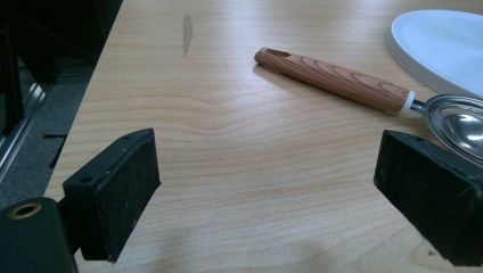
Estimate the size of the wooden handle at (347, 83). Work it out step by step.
Actual span ≈ 12.1 cm
Endpoints: (256, 53), (410, 104)
Span in pixels = √((410 - 256)² + (104 - 53)²) = 162 px
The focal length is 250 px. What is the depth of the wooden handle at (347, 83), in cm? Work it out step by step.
Distance from the camera = focal length × actual span / span in pixels = 250 × 12.1 / 162 = 18.7 cm
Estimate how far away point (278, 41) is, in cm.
24.8
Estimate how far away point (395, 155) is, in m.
0.087
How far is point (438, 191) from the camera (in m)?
0.070
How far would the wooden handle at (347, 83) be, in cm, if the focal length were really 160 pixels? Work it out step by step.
Distance from the camera = focal length × actual span / span in pixels = 160 × 12.1 / 162 = 12.0 cm
